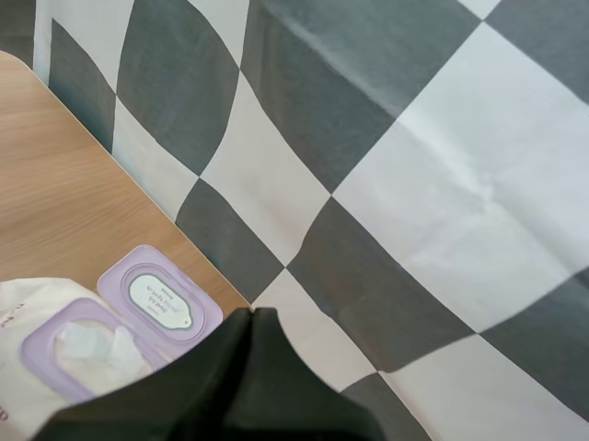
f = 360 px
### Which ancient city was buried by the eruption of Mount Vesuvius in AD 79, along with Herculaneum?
Pompeii

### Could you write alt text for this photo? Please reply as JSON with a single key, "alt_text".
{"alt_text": "An open pack of wipes with a purple flip lid on a wooden surface, beside a grey and white checked cloth."}

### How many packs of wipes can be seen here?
There is one pack of wipes.

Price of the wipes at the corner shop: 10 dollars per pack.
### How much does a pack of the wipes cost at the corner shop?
A pack of the wipes costs 10 dollars at the corner shop.

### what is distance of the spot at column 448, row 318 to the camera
About 285mm from the camera.

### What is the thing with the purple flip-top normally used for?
It holds moist wipes, which are normally used for cleaning hands, skin or surfaces.

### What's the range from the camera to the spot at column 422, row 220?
That's 265mm.

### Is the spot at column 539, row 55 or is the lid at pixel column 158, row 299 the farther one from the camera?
Farther: the lid at pixel column 158, row 299

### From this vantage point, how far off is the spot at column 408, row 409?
Depth: 383mm.

